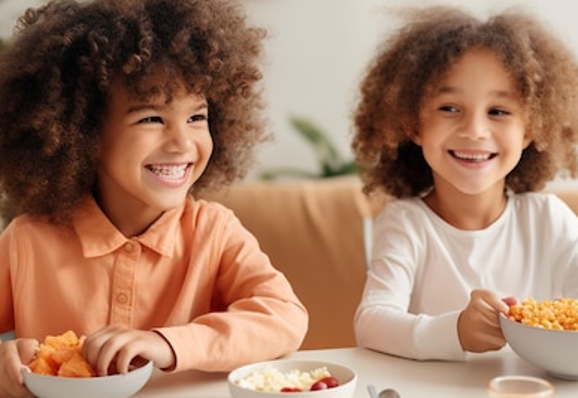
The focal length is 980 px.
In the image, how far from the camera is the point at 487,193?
5.57ft

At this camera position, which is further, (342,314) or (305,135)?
(305,135)

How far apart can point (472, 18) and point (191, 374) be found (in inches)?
31.4

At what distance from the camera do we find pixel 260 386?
117cm

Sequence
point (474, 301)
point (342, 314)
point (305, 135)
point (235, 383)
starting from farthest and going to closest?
point (305, 135) → point (342, 314) → point (474, 301) → point (235, 383)

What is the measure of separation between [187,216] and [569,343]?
0.62 metres

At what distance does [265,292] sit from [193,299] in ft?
0.39

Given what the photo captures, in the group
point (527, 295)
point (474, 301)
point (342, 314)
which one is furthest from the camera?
point (342, 314)

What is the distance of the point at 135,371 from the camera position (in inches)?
46.7

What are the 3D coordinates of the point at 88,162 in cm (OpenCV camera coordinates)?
(-30, -6, 150)

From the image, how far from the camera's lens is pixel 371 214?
222cm

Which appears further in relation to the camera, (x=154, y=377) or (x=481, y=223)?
(x=481, y=223)

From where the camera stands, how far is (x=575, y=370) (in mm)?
1266

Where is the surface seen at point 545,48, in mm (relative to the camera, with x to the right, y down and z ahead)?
(446, -261, 1694)

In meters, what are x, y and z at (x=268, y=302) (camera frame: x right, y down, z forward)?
(-0.03, 0.15, 1.44)

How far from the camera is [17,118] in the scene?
1.49 metres

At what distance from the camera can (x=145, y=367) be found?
3.96 ft

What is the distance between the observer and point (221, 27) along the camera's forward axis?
1479mm

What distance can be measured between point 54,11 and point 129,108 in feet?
0.65

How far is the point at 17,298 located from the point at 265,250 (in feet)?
2.49

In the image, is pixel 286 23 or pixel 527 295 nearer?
pixel 527 295

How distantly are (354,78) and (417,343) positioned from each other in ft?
7.48

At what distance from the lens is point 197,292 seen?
1.52 m
